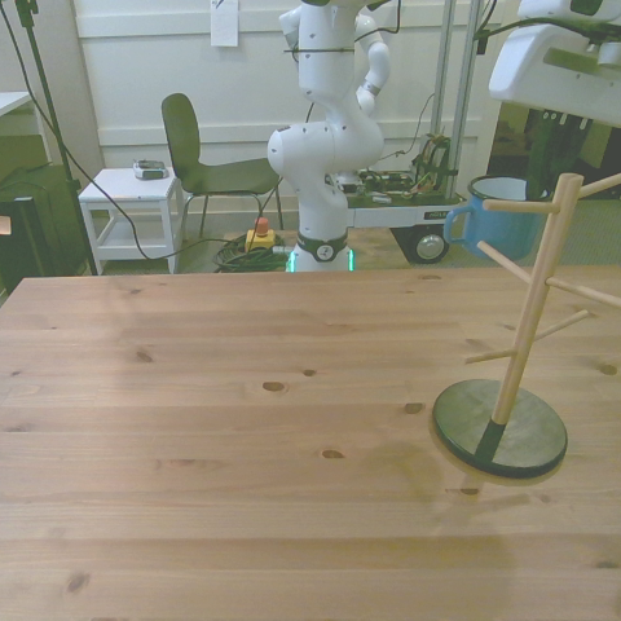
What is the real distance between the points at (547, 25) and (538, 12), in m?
0.023
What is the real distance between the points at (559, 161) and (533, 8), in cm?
16.2
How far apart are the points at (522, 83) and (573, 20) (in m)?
0.066
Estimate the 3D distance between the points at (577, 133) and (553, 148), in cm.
3.1
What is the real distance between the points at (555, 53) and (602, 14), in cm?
4.5
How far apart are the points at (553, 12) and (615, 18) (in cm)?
5.9
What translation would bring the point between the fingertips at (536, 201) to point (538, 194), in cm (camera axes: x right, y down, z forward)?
-0.6, -0.4, -1.5
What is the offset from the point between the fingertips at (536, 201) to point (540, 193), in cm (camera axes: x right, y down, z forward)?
-0.5, -0.5, -1.6
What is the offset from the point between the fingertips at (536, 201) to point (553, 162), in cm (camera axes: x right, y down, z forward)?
0.2, -3.7, -2.9
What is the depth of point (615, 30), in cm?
49.0
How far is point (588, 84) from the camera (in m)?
0.523
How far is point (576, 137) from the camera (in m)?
0.553
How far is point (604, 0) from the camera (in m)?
0.474
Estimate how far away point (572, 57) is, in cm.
51.0
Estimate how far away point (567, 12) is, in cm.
47.4
